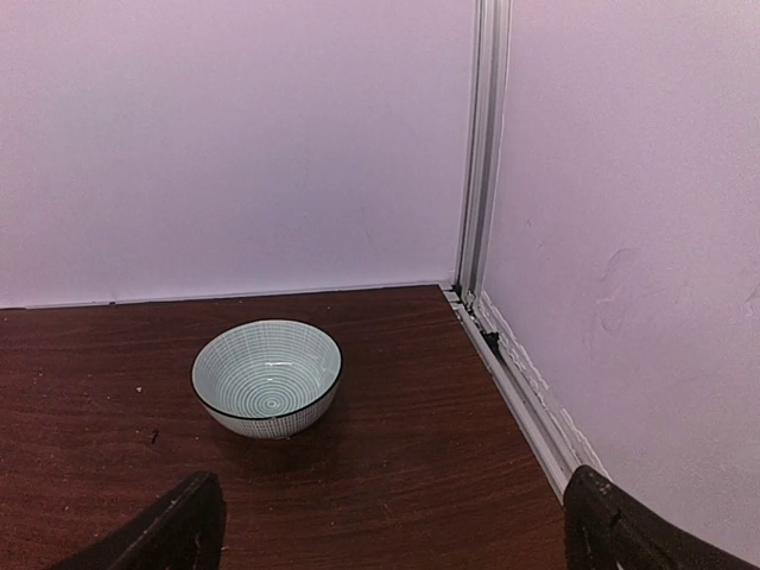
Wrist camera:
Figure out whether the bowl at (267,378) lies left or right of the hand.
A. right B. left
B.
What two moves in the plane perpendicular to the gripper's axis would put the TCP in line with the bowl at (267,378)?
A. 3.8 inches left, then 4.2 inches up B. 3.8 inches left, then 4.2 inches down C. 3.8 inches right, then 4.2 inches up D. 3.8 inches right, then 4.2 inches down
B.
